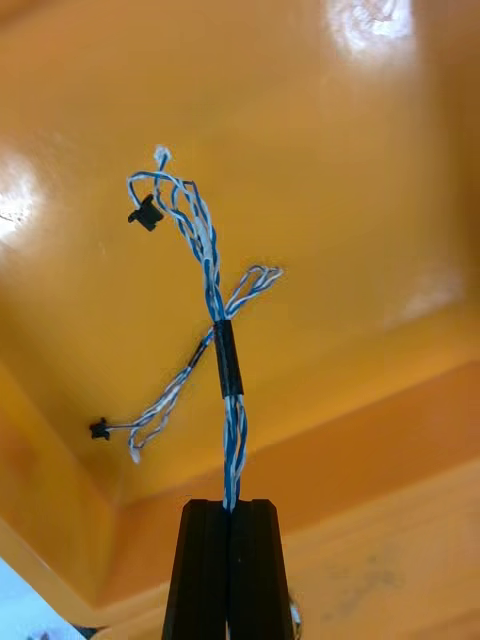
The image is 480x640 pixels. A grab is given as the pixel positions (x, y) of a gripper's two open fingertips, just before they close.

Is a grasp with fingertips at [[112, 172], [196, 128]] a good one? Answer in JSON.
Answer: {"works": false, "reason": "slips"}

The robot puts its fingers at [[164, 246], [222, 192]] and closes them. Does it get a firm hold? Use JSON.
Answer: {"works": true}

